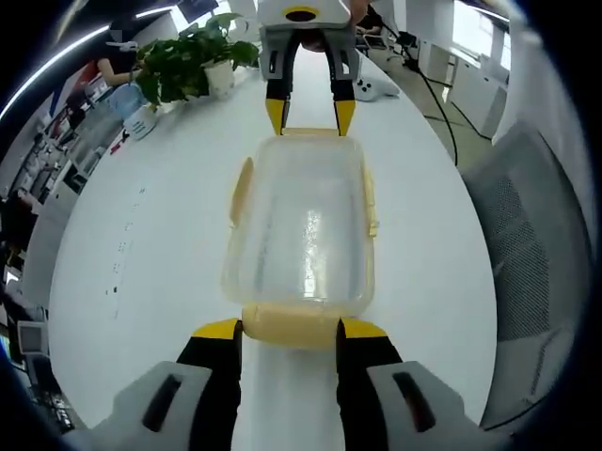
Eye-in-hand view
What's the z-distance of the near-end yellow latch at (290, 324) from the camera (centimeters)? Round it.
Maybe 11 centimeters.
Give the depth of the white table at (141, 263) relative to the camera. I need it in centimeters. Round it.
It's 24 centimeters away.
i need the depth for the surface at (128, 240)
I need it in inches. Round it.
Depth: 10 inches.
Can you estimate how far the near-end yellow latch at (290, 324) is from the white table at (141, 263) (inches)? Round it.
Just about 11 inches.
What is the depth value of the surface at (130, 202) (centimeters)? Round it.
Around 31 centimeters.
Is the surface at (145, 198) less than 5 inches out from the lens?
No
